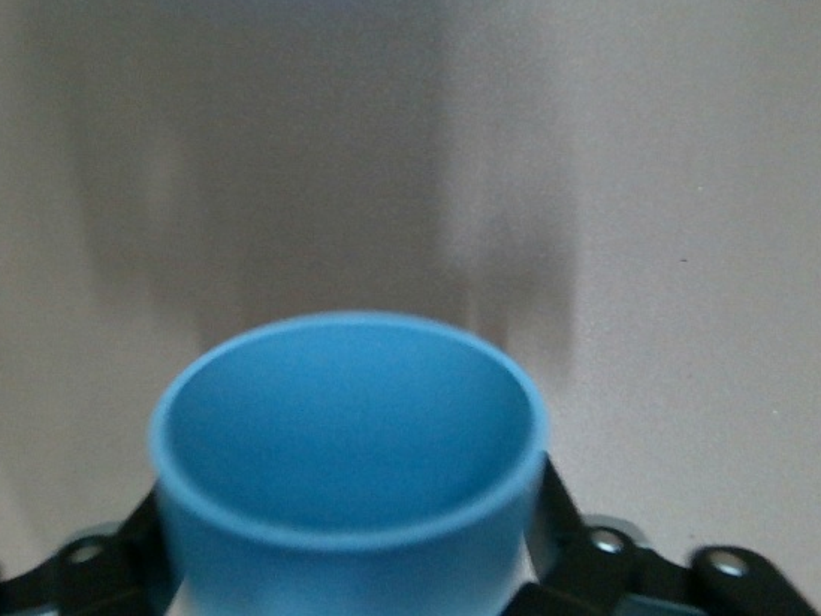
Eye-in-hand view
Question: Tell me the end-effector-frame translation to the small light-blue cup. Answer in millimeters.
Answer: left: 3 / up: 8 / back: 10

